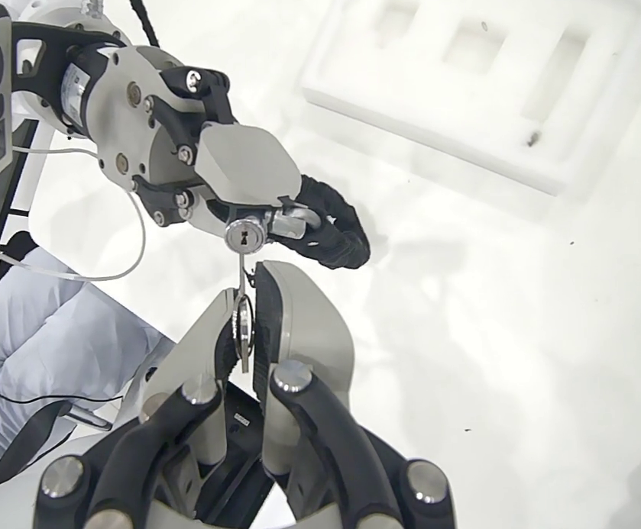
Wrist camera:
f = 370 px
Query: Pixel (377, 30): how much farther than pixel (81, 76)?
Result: 24.7 cm.
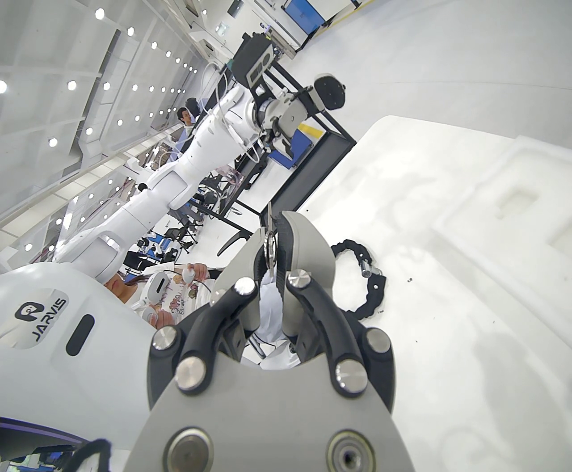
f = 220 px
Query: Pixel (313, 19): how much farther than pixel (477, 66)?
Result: 256.8 cm.
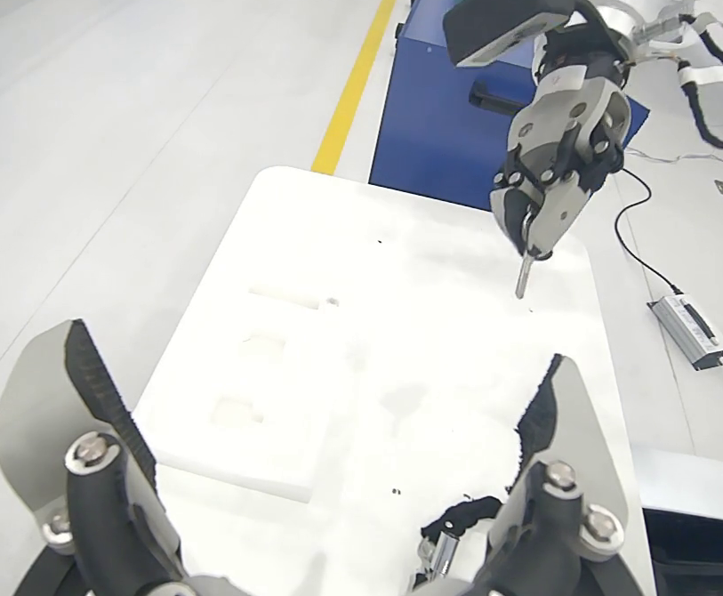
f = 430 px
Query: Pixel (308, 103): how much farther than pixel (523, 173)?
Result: 183.3 cm.
